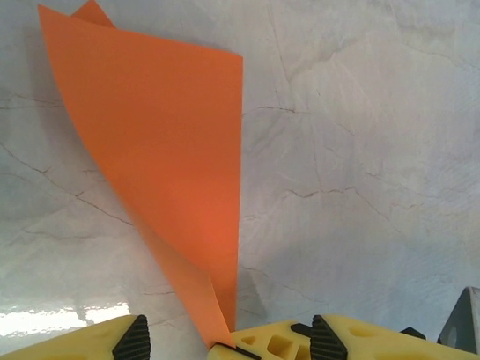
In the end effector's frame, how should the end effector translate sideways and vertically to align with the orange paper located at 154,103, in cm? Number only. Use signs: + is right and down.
-3.0, -4.6

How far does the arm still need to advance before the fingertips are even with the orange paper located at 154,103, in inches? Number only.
3.1

